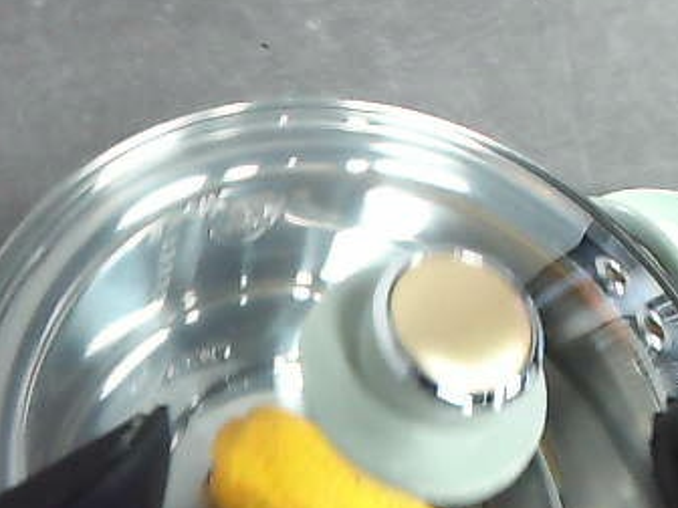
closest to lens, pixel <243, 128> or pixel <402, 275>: pixel <402, 275>
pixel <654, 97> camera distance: 63 centimeters
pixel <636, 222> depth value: 51 centimeters
